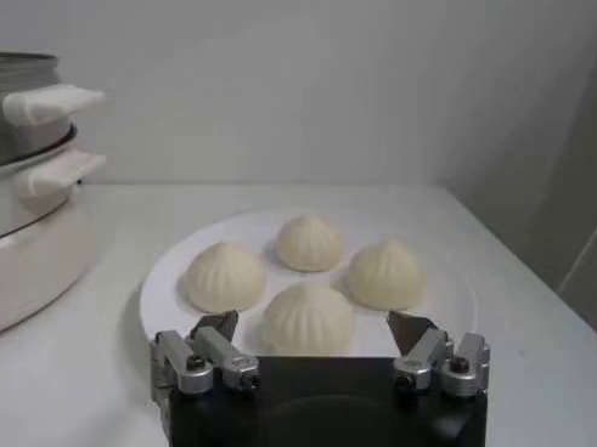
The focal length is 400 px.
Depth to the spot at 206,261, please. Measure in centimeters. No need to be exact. About 38 centimeters
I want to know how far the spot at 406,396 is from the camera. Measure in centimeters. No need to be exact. About 15 centimeters
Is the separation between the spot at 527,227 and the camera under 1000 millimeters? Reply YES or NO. YES
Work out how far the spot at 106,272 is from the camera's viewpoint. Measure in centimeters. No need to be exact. About 45 centimeters
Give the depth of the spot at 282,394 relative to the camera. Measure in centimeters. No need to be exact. About 14 centimeters
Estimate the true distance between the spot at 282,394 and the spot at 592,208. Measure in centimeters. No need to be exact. About 81 centimeters
